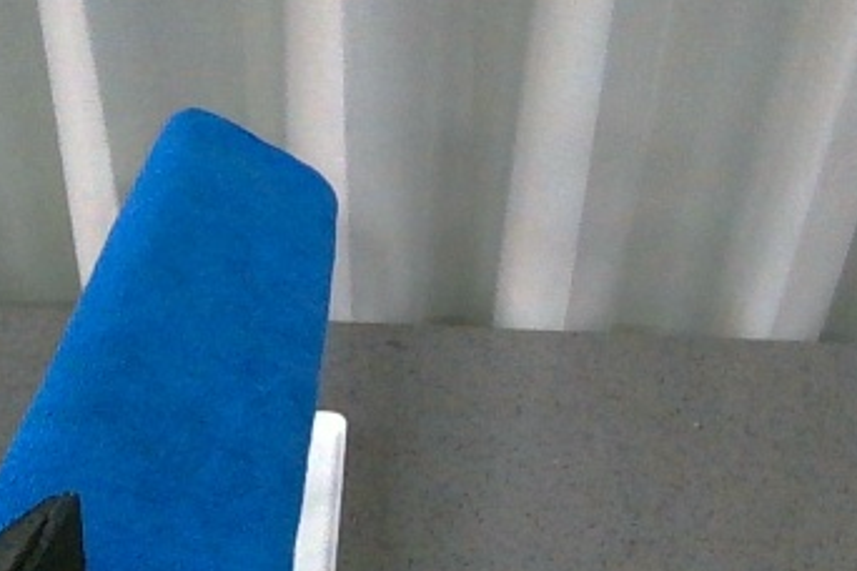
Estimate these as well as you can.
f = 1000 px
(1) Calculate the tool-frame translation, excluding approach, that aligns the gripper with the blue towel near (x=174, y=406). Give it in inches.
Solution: It's 3.1 inches to the left and 4.5 inches down in the gripper's frame.
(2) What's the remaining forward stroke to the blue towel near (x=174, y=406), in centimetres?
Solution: The blue towel near (x=174, y=406) is 18.9 centimetres ahead.
